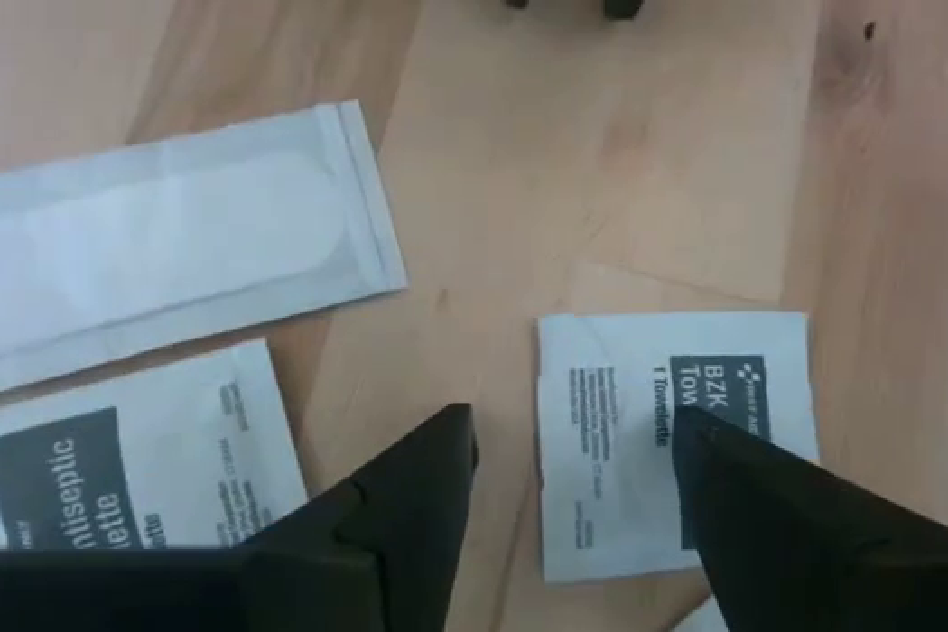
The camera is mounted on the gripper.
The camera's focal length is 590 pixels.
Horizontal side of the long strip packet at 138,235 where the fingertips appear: right
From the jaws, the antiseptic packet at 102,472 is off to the left as seen in the photo.
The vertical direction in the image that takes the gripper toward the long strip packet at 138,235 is up.
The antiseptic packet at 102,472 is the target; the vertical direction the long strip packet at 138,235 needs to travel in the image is down.
